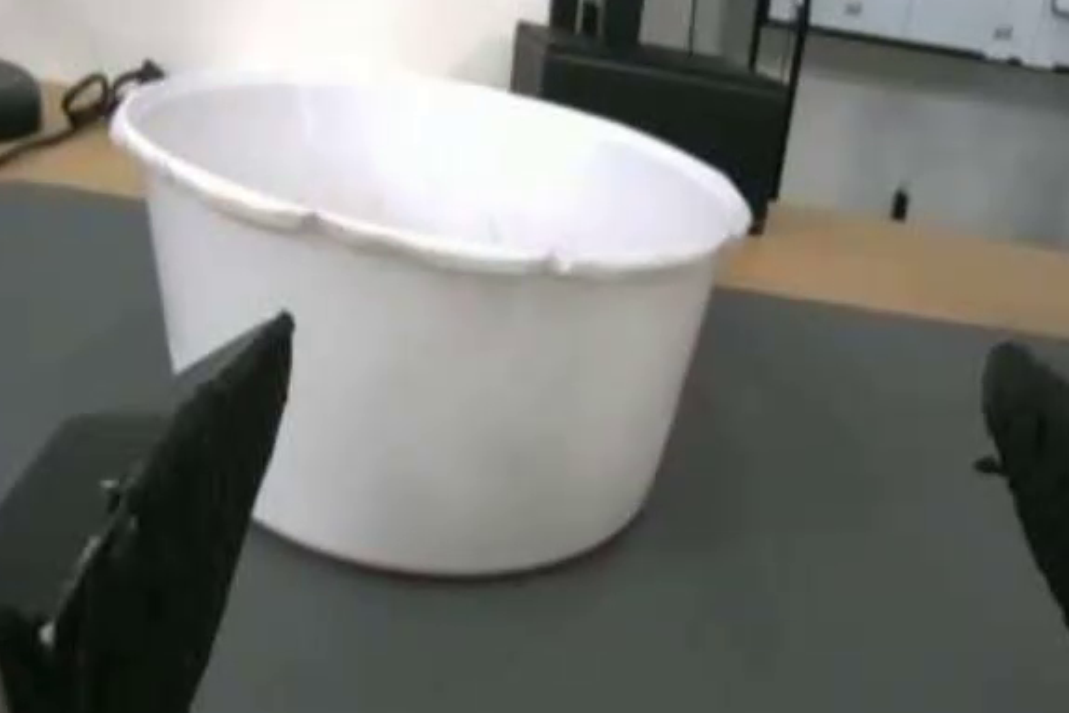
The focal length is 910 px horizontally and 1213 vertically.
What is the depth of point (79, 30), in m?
0.768
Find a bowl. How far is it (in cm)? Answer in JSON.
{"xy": [438, 313], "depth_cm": 26.3}
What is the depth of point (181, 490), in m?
0.099
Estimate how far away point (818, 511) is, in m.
0.385
